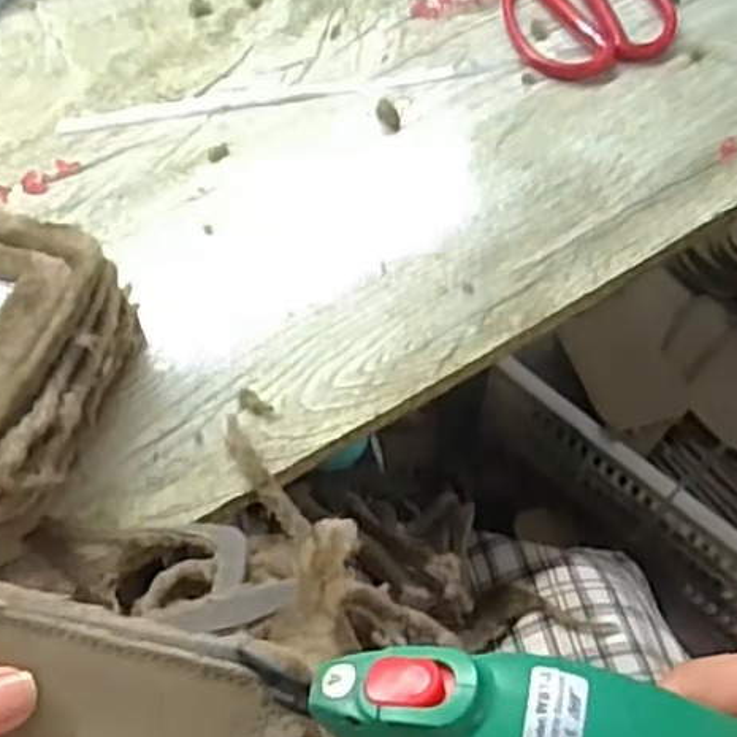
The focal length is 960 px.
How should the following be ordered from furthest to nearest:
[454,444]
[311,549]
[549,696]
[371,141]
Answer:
1. [454,444]
2. [371,141]
3. [311,549]
4. [549,696]

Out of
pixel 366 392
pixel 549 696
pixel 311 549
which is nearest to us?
pixel 549 696

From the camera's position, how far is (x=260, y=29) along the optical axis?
58.5 centimetres

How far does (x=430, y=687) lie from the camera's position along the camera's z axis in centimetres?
25.1

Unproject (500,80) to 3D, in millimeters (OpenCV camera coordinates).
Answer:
(77, -168, 561)

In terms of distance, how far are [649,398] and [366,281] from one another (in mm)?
444

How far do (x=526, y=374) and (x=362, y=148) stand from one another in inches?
14.61

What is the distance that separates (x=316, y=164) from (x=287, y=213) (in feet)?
0.123

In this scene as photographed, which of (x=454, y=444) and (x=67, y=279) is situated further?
(x=454, y=444)

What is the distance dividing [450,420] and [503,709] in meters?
0.772

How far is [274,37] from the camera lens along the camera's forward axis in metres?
0.582

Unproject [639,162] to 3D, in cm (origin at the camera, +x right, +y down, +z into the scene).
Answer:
(15.1, -11.4, 53.0)

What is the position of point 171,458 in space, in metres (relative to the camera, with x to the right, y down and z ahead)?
(-0.089, 0.041, 0.439)

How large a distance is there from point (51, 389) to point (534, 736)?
0.803ft

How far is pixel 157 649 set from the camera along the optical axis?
27.2 cm

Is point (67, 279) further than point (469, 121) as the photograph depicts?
No

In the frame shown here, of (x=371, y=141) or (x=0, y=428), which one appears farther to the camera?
(x=371, y=141)

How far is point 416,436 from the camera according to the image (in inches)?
39.84

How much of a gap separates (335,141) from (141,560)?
10.16 inches

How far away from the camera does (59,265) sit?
41.4cm

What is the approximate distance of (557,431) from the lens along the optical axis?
2.937 feet

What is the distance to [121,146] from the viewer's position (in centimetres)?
53.7

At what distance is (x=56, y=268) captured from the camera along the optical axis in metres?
0.413
